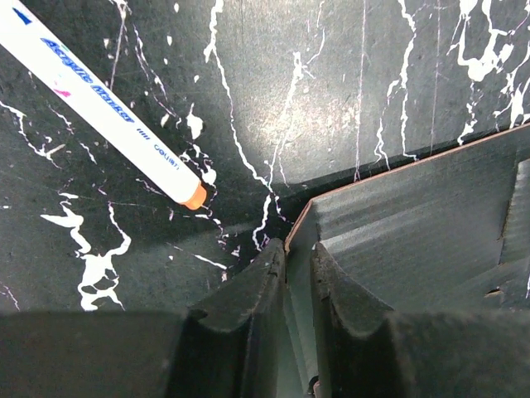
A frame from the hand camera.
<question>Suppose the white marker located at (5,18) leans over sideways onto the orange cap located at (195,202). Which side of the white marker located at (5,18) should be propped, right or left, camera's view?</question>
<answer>Right</answer>
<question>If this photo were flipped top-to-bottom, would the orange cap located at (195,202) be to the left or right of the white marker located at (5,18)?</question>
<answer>Right</answer>
